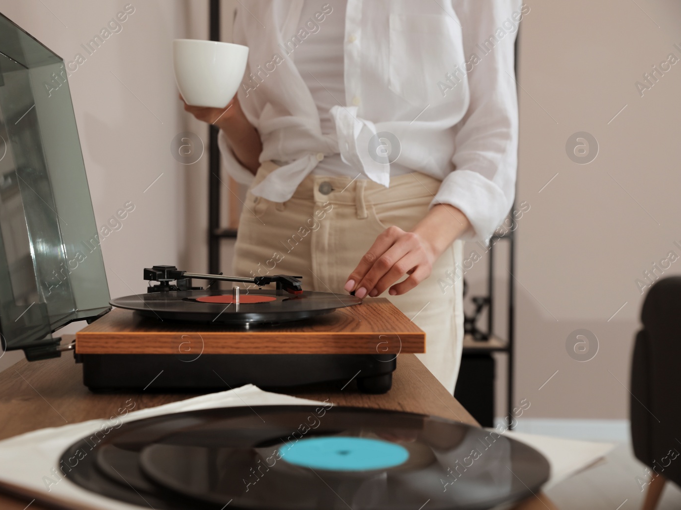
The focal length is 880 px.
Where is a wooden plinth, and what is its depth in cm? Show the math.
Location: (260, 340)
Opposite edges: (77, 338), (423, 333)
Size in the image = √((423 - 77)² + (338 - 333)²) = 346 px
Physical size ≈ 37.1 cm
Depth = focal length × physical size / size in the image = 880 × 37.1 / 346 = 94.4 cm
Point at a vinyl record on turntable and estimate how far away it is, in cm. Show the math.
Location: (234, 310)
Opposite edges: (110, 303), (359, 301)
Size in the image = √((359 - 110)² + (303 - 301)²) = 249 px
Physical size ≈ 29.1 cm
Depth = focal length × physical size / size in the image = 880 × 29.1 / 249 = 102.8 cm
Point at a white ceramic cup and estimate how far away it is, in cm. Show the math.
Location: (209, 70)
Opposite edges: (174, 65), (242, 77)
Size in the image = √((242 - 174)² + (77 - 65)²) = 69 px
Physical size ≈ 9.8 cm
Depth = focal length × physical size / size in the image = 880 × 9.8 / 69 = 125.0 cm
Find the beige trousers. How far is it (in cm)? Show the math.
Location: (343, 244)
Opposite edges: (248, 192), (463, 312)
Size in the image = √((463 - 248)² + (312 - 192)²) = 246 px
Physical size ≈ 41.2 cm
Depth = focal length × physical size / size in the image = 880 × 41.2 / 246 = 147.4 cm
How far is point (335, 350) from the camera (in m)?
0.938
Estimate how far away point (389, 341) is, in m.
0.931
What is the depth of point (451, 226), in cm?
132.4
